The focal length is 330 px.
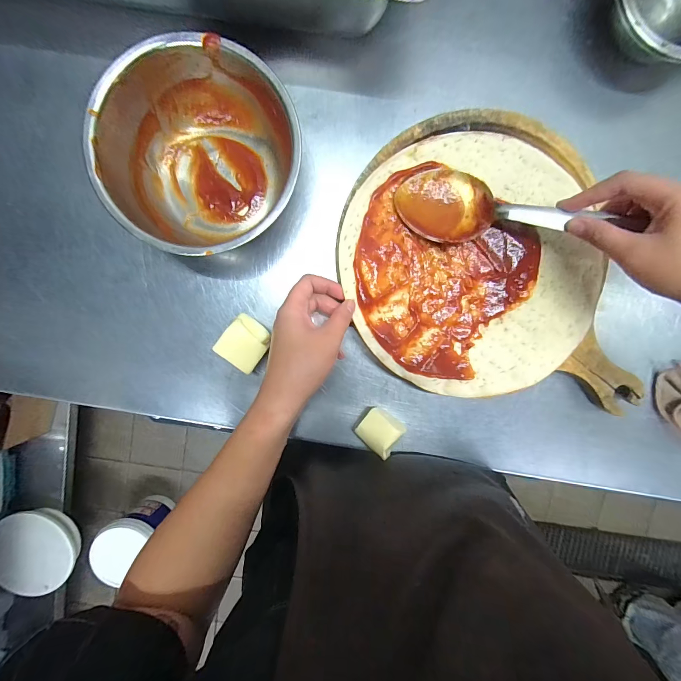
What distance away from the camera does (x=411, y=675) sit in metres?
0.129

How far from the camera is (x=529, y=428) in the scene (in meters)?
0.379

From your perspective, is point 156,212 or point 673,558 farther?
point 673,558

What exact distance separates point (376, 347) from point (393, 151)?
0.637 ft

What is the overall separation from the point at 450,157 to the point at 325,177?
125 millimetres

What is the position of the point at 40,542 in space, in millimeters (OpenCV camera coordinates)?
(-905, 609, 995)

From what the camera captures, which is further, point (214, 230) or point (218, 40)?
point (214, 230)

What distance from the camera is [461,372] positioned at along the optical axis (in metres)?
0.340

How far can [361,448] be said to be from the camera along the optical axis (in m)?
0.373

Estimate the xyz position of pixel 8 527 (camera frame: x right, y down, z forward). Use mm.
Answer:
(-974, 550, 967)

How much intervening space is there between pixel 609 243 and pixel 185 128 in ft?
1.319

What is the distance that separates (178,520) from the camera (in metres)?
0.274

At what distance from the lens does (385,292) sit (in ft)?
1.073

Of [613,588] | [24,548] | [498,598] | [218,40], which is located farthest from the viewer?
[613,588]

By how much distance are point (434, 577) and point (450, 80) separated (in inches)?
16.90

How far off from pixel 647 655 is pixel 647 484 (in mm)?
1285

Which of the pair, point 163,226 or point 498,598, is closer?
point 498,598

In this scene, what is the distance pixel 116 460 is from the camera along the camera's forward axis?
1.159 m

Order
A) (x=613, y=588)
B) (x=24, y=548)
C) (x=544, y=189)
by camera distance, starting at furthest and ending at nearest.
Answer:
(x=613, y=588), (x=24, y=548), (x=544, y=189)

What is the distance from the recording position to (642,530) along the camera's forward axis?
49.86 inches

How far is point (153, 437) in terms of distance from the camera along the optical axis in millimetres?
1256

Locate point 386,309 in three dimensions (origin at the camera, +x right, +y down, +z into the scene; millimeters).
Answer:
(46, -31, 329)

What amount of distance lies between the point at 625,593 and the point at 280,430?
1.712 meters
